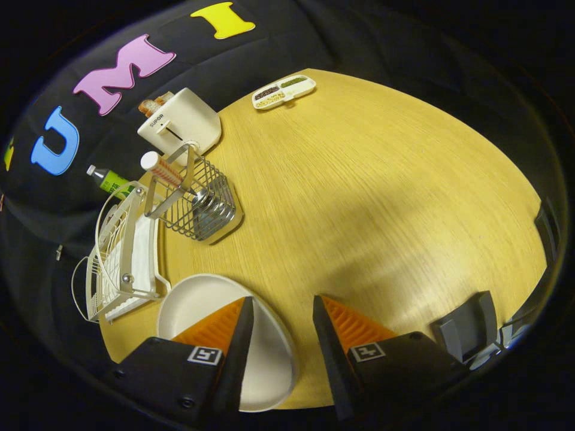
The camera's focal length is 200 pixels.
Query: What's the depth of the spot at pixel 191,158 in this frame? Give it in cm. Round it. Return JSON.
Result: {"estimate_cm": 19}
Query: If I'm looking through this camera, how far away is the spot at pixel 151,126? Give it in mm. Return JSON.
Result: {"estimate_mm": 259}
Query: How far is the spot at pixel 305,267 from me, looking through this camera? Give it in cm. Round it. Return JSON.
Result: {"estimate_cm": 16}
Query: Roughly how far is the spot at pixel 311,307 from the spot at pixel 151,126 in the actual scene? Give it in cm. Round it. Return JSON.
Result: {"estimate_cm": 40}
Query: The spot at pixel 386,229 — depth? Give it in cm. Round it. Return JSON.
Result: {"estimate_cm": 15}
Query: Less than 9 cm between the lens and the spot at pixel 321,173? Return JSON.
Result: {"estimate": false}
